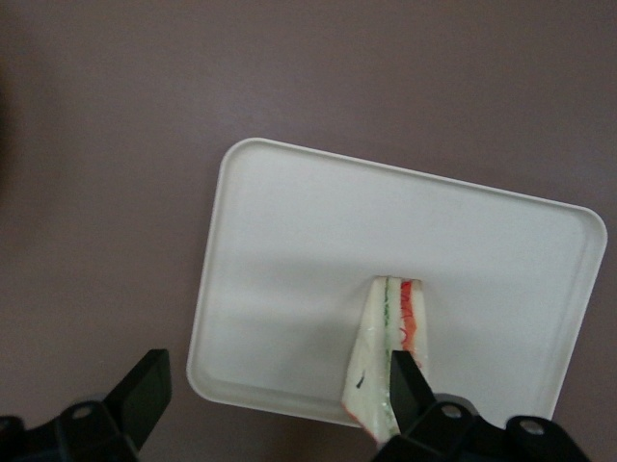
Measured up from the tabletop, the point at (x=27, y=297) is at 0 inches.
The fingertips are 8 inches off the tabletop.
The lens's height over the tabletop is 14 inches.
